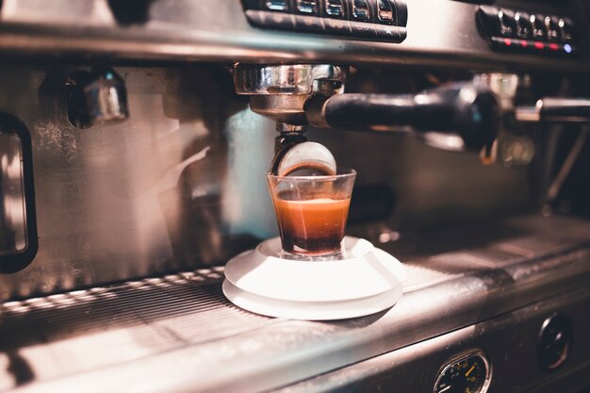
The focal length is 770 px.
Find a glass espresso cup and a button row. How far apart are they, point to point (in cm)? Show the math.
Glass espresso cup: at (312, 213), depth ≈ 53.0 cm
Button row: at (325, 26), depth ≈ 49.2 cm
Offset in the image plane ≈ 12.0 cm
Depth offset = 53.0 - 49.2 = 3.8 cm
Total distance = sqrt(offset in the image plane^2 + depth offset^2) = sqrt(12.0^2 + 3.8^2) = 12.6 cm
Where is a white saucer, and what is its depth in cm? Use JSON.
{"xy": [314, 282], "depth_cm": 50.4}
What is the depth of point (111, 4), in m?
0.428
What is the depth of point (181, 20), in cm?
44.9
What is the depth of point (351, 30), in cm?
50.4
